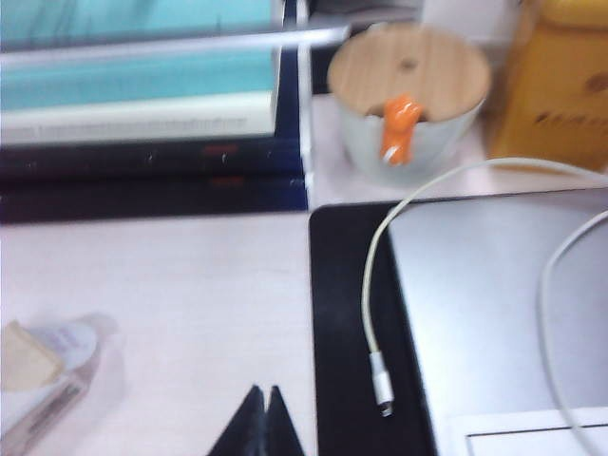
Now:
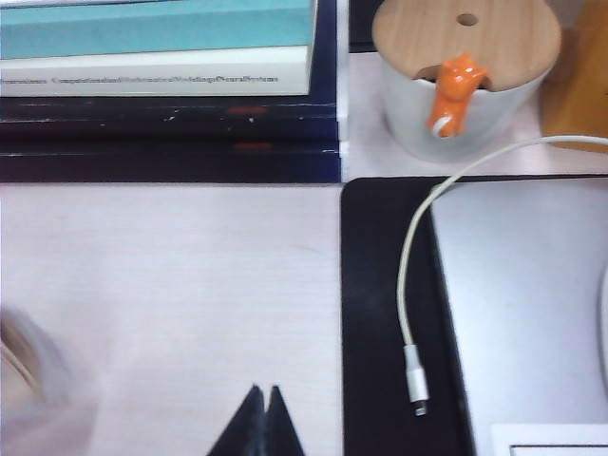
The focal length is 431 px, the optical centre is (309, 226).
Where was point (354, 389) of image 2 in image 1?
[326, 396]
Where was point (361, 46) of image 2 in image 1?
[324, 88]
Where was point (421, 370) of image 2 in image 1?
[386, 374]
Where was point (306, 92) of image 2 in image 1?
[272, 131]
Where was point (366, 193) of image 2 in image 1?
[331, 218]
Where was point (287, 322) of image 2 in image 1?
[263, 339]
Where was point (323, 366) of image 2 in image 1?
[297, 377]
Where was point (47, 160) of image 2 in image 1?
[34, 202]
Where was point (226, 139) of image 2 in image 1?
[202, 175]
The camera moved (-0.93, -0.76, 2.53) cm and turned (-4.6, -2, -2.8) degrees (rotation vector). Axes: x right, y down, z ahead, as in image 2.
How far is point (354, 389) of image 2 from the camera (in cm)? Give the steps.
Match in image 1: (326, 396)
Lens distortion: small
Without the rotation = (326, 396) rotated by (4.6, 2, 2.8) degrees = (333, 358)
Shift in y = 358 - 389 = -31 px
Pixels from centre = 358 - 226 = 132 px
Depth = (focal length * move down - pixels from centre * move ahead) / shift = (431 * (-0.76) - 132 * 2.53) / (-31) = (-327.56 - 333.96) / (-31) = -661.52 / (-31) = 21.3 cm
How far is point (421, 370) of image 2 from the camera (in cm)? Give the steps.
Match in image 1: (386, 374)
Lens distortion: small
Without the rotation = (386, 374) rotated by (4.6, 2, 2.8) degrees = (393, 341)
Shift in y = 341 - 370 = -29 px
Pixels from centre = 341 - 226 = 115 px
Depth = (focal length * move down - pixels from centre * move ahead) / shift = (431 * (-0.76) - 115 * 2.53) / (-29) = (-327.56 - 290.95) / (-29) = -618.51 / (-29) = 21.3 cm
